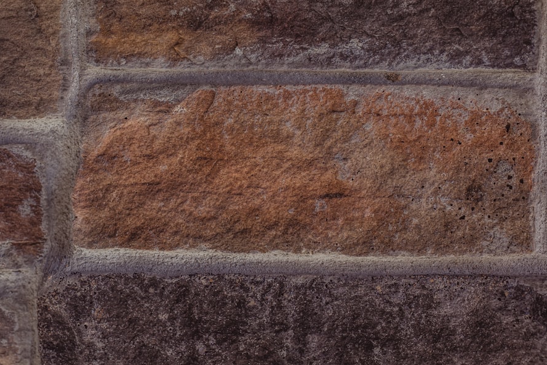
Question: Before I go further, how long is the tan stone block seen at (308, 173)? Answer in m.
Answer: 0.400m

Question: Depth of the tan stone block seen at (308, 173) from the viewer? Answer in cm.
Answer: 51.6cm

